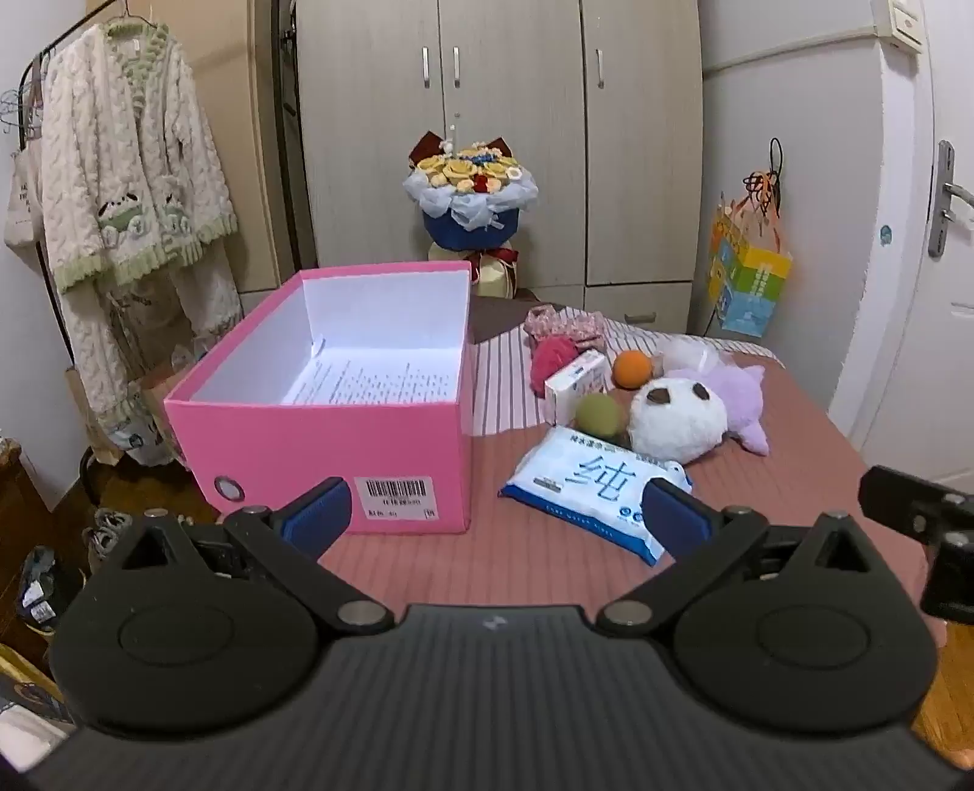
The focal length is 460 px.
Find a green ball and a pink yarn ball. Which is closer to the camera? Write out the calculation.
Green ball: pixel (600, 418), depth ≈ 36.5 cm
Pink yarn ball: pixel (553, 353), depth ≈ 43.6 cm
Depths: 36.5 < 43.6
Closer to the camera: green ball
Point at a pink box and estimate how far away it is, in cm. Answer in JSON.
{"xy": [346, 377], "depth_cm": 48.5}
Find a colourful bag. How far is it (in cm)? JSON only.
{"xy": [749, 254], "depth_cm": 75.6}
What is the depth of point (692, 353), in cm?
42.9
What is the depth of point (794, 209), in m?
0.732
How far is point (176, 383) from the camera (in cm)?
93.9
